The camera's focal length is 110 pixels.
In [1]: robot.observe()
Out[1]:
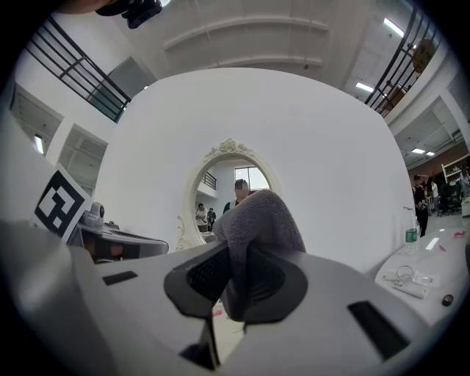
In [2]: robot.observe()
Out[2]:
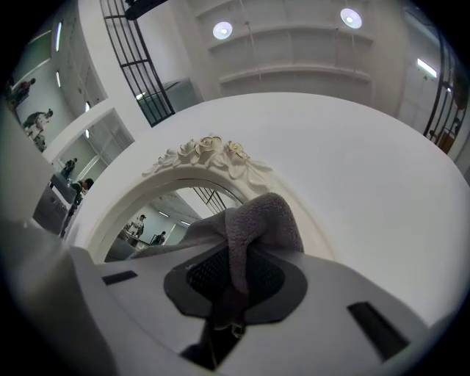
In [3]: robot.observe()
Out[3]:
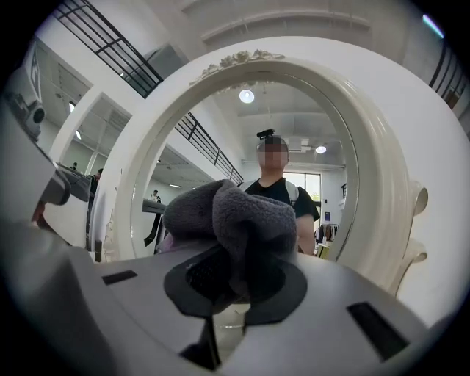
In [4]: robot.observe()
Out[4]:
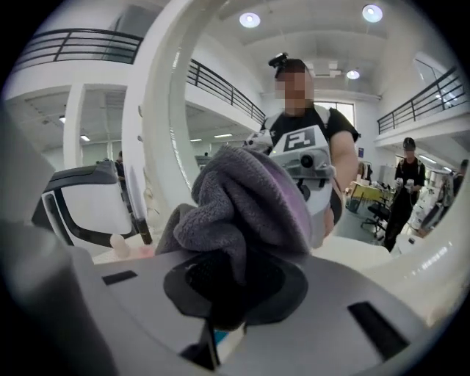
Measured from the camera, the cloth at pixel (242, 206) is 0.088 meters away.
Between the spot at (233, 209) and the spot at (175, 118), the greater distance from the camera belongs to the spot at (175, 118).
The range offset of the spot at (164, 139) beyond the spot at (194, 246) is 0.063 meters.
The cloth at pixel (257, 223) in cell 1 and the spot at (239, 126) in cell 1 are 0.715 meters apart.
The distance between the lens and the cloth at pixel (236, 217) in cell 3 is 0.090 meters.
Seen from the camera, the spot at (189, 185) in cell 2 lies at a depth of 0.238 meters.
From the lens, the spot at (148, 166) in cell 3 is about 0.280 meters away.
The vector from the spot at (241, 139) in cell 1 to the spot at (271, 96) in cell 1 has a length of 0.499 meters.
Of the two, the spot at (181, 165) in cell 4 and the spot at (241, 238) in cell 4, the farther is the spot at (181, 165) in cell 4.
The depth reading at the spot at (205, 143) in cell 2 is 0.186 meters.
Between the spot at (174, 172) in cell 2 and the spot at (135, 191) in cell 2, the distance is 0.131 meters.
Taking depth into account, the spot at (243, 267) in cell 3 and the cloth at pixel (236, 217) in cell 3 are 0.053 meters apart.
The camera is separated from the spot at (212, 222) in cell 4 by 0.083 meters.
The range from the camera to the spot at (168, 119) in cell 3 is 0.297 meters.
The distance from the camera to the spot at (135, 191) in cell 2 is 0.223 meters.
